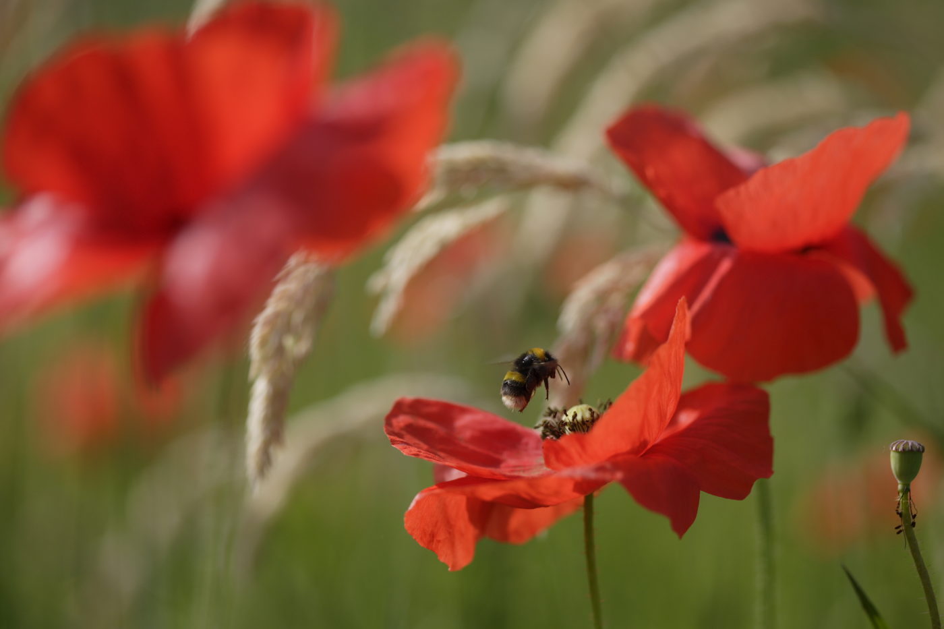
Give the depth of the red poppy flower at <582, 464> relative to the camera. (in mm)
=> I'd estimate 255 mm.
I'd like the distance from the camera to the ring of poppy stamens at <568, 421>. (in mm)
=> The camera is 283 mm from the ring of poppy stamens at <568, 421>.
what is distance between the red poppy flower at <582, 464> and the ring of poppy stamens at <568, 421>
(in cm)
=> About 2.9 cm apart.
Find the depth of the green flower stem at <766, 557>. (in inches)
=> It's about 11.6 in away.
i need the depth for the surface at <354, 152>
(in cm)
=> Roughly 26.2 cm from the viewpoint.
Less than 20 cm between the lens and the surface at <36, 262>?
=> No.
